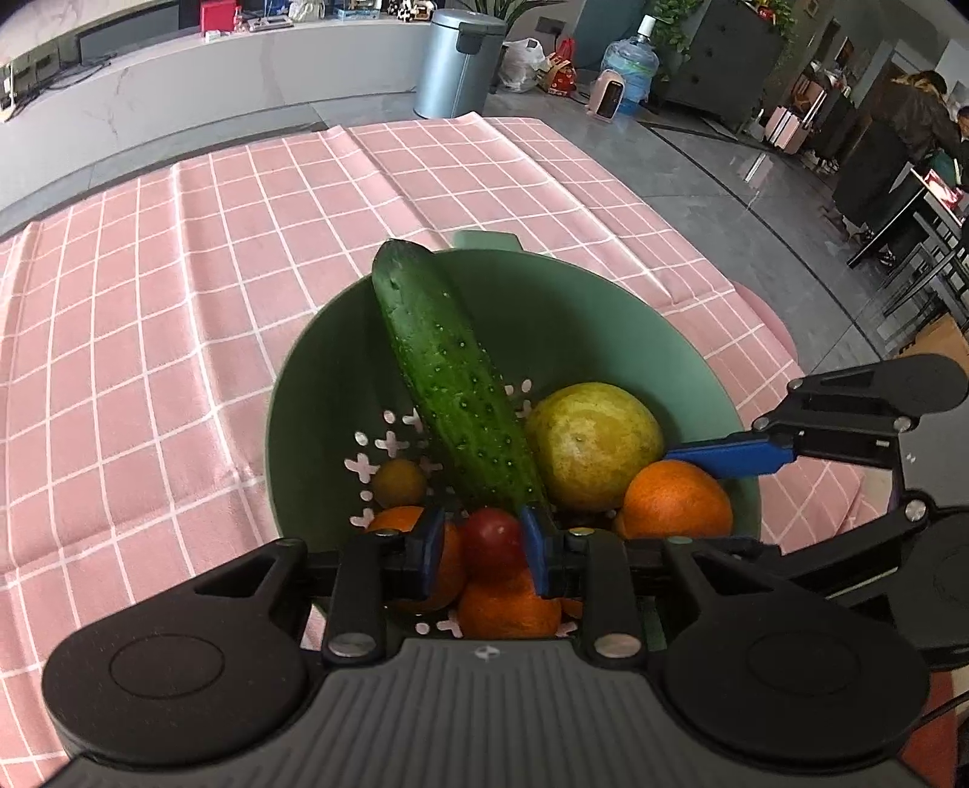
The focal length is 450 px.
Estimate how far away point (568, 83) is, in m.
1.73
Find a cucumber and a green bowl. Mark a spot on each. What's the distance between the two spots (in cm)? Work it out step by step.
Cucumber: pixel (452, 379), depth ~ 16.6 cm
Green bowl: pixel (550, 321), depth ~ 22.8 cm
Difference in the image plane ~ 5.6 cm
Depth difference = 22.8 - 16.6 = 6.2 cm
Distance = sqrt(difference in the image plane**2 + depth difference**2) = sqrt(5.6**2 + 6.2**2) = 8.4 cm
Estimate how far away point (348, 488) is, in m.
0.20
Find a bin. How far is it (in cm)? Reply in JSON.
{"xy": [466, 39], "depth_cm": 103.0}
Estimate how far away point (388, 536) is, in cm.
10.1
